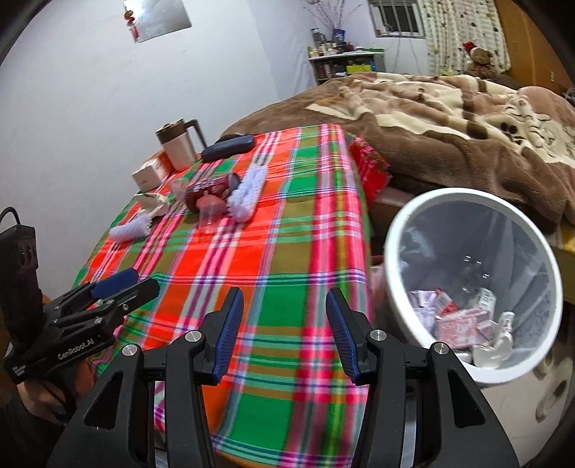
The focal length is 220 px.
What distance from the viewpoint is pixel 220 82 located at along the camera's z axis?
3.798 ft

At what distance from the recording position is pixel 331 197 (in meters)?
0.283

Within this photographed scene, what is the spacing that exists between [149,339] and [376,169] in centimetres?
50.9

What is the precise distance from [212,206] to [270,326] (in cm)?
19.0

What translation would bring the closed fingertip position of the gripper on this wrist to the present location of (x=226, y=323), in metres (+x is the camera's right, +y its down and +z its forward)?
(-0.025, 0.000, -0.041)

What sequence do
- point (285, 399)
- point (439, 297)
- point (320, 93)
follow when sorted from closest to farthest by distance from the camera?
point (285, 399)
point (439, 297)
point (320, 93)

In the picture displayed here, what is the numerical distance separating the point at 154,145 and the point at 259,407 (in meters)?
1.252

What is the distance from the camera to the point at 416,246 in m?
0.239

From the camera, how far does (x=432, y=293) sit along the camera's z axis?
0.698ft

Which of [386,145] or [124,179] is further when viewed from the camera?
[124,179]

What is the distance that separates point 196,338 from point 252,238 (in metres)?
0.202

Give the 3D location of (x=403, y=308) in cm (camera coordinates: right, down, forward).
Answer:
(9.7, 5.6, 15.2)

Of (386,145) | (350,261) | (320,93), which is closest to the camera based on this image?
(350,261)

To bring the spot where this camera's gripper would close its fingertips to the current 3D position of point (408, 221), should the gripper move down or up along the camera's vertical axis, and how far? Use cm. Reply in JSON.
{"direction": "up", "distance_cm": 5.5}

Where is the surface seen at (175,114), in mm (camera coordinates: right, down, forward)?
(-602, -704, 1014)

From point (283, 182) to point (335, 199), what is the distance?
0.101 meters

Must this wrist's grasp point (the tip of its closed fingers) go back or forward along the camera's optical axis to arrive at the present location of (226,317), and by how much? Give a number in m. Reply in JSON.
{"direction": "back", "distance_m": 0.037}

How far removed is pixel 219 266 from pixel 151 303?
106 mm

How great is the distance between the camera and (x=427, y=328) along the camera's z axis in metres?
0.194

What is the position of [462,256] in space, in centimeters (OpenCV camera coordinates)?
(25.9, 2.5, 23.7)

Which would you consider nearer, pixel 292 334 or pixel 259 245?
pixel 292 334

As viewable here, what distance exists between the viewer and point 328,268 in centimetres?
21.1

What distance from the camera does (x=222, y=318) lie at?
90mm

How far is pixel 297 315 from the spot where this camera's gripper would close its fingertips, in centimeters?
6.5

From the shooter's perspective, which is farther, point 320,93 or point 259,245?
point 320,93

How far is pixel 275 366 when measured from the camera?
15.8 cm

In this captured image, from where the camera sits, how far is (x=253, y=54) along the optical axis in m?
1.254
